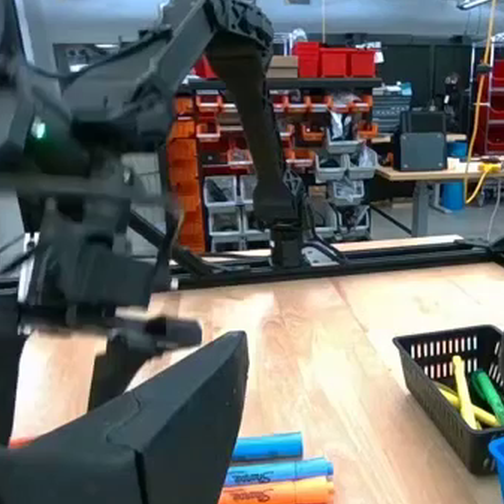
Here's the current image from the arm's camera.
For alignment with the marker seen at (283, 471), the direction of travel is left.
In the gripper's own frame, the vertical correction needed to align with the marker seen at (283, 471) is 8.4in down.
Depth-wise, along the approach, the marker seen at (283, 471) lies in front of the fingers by 7.3in.
